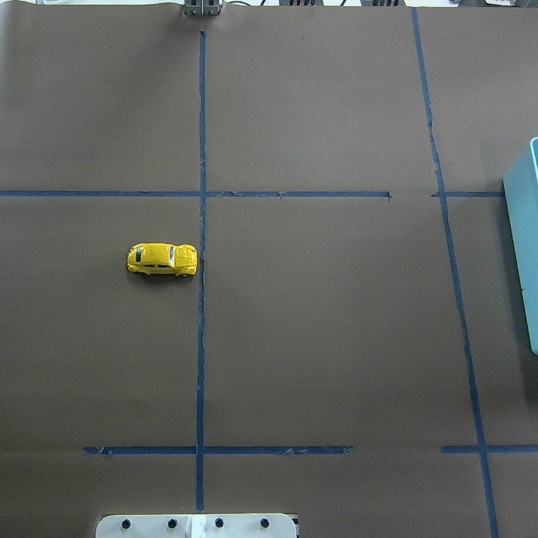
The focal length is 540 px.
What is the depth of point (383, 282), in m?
0.849
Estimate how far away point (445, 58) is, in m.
0.999
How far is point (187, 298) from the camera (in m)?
0.835
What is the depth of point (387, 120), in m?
0.953
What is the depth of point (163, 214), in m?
0.887
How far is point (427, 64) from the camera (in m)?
0.995
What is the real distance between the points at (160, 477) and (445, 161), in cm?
68.3
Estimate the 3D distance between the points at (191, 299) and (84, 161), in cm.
30.7
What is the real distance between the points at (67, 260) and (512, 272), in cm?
70.0
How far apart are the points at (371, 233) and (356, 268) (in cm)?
6.8
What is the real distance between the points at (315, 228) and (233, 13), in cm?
46.1
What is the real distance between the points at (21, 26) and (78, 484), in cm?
80.7
